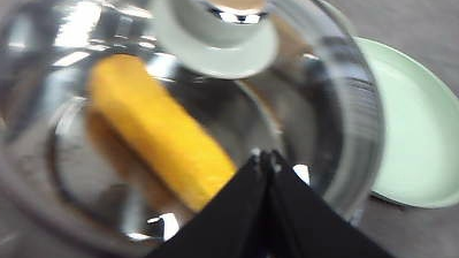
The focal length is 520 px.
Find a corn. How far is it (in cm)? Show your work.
Position in the image: (160, 129)
Endpoints: (133, 151), (180, 106)
Size in pixels = √((180 - 133)² + (151 - 106)²) = 65 px
True size ≈ 3.8 cm
Distance = focal length × true size / size in pixels = 520 × 3.8 / 65 = 30.4 cm
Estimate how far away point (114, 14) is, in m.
0.355
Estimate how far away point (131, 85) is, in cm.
31.0
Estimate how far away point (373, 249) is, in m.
0.084
